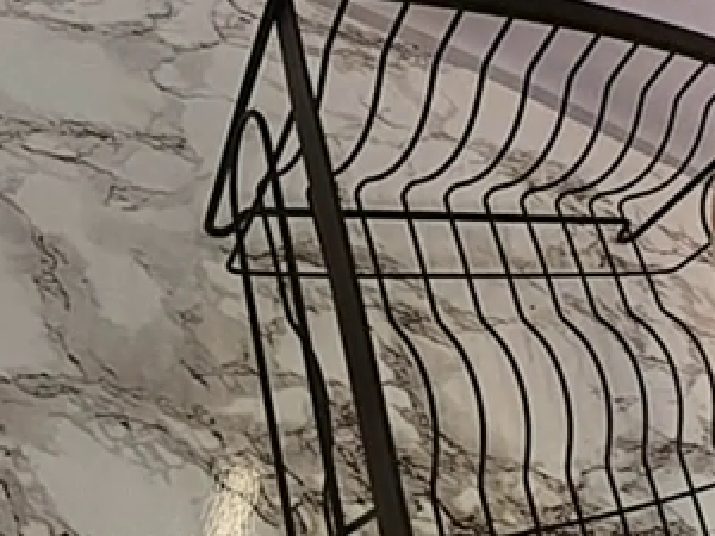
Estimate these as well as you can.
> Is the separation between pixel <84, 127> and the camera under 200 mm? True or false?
false
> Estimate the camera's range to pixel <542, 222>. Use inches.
19.1
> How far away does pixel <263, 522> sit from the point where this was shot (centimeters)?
32.7
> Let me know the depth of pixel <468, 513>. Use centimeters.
36.9
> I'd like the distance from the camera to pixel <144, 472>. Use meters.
0.318
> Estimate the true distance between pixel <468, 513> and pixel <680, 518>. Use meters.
0.141
